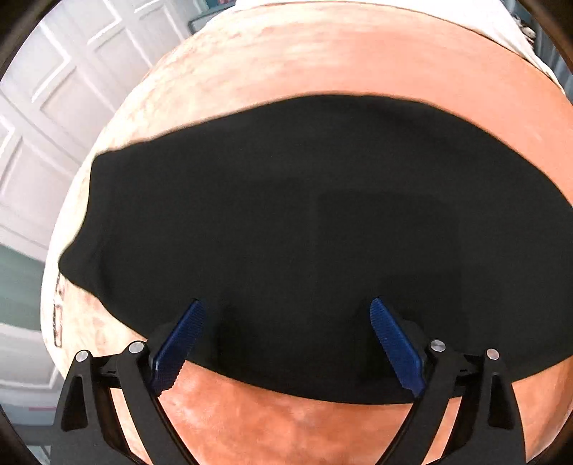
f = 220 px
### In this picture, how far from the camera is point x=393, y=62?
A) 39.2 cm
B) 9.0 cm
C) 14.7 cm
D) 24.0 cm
D

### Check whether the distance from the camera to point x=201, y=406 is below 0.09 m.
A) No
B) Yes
A

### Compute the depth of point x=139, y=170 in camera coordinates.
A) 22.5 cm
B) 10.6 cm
A

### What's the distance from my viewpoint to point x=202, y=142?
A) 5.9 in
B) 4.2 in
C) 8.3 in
C

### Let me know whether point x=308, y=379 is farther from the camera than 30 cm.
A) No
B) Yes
A

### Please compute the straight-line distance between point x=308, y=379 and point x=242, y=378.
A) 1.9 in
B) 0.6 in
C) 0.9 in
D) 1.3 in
A

